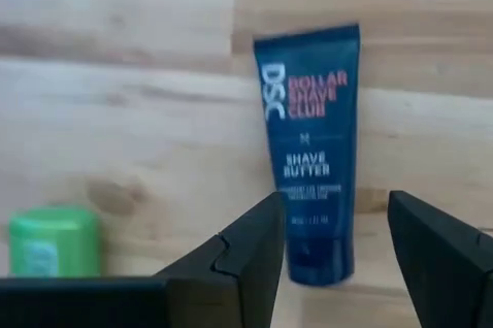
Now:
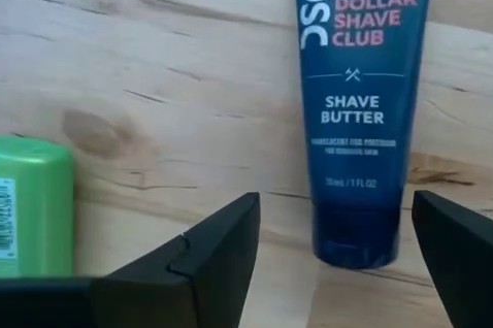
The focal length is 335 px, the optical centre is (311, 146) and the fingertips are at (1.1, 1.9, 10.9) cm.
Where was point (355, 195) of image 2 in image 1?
[314, 229]
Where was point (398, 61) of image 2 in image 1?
[337, 126]
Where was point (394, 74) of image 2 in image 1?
[335, 137]
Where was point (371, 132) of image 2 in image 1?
[322, 180]
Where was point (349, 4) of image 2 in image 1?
[298, 84]
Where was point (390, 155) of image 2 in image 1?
[337, 197]
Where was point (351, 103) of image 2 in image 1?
[304, 159]
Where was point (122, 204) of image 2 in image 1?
[140, 253]
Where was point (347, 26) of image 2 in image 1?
[298, 101]
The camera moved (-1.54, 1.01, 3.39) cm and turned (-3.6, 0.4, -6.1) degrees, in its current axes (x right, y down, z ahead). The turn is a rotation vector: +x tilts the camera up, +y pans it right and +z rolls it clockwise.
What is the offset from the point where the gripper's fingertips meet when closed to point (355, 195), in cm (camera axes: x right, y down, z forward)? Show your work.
Same point in image 1: (314, 229)
Lens distortion: small
Corrected for the turn = (314, 229) rotated by (3.6, -0.4, 6.1) degrees = (304, 207)
Shift in x = 304 − 355 = -51 px
Pixels from centre = 304 − 311 = -7 px
Depth = (focal length × move right − pixels from centre × move ahead) ÷ shift = (335 × (-1.54) − (-7) × 3.39) ÷ (-51) = (-515.9 − (-23.73)) ÷ (-51) = -492.17 ÷ (-51) = 9.7 cm
Right of the camera = (x − centre x) × depth ÷ focal length = (355 − 311) × 9.7 ÷ 335 = 1.3 cm
Down from the camera = (y − centre y) × depth ÷ focal length = (195 − 146) × 9.7 ÷ 335 = 1.4 cm
Offset = (right, down, depth) − fingertips = (1.3, 1.4, 9.7) − (1.1, 1.9, 10.9) = (0.2, -0.5, -1.2) cm
Is that point where the fingertips would close? yes
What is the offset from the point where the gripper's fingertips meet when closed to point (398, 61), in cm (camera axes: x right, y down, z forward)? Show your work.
Same point in image 1: (337, 126)
Lens distortion: small
Corrected for the turn = (337, 126) rotated by (3.6, -0.4, 6.1) degrees = (338, 108)
Shift in x = 338 − 398 = -60 px
Pixels from centre = 338 − 311 = 27 px
Depth = (focal length × move right − pixels from centre × move ahead) ÷ shift = (335 × (-1.54) − 27 × 3.39) ÷ (-60) = (-515.9 − 91.53) ÷ (-60) = -607.43 ÷ (-60) = 10.1 cm
Right of the camera = (x − centre x) × depth ÷ focal length = (398 − 311) × 10.1 ÷ 335 = 2.6 cm
Down from the camera = (y − centre y) × depth ÷ focal length = (61 − 146) × 10.1 ÷ 335 = -2.6 cm
Offset = (right, down, depth) − fingertips = (2.6, -2.6, 10.1) − (1.1, 1.9, 10.9) = (1.5, -4.5, -0.8) cm
Is that point where the fingertips would close? no
